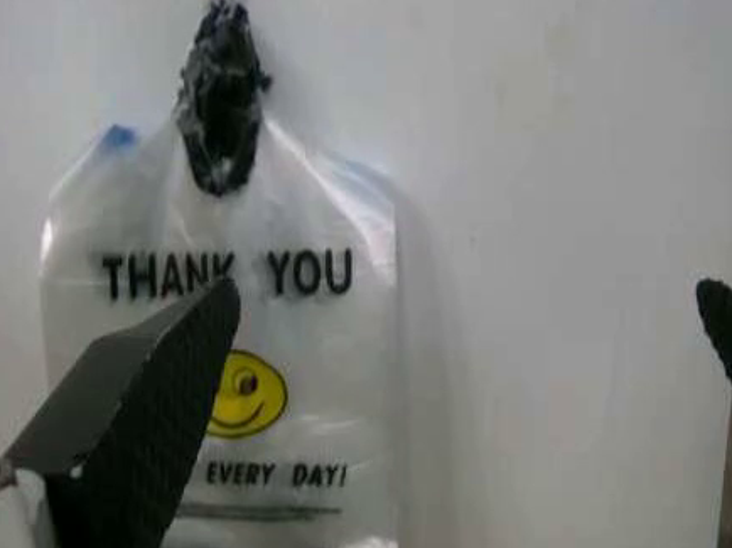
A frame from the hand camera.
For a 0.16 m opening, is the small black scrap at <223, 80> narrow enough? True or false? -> true
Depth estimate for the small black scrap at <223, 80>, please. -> 0.485 m
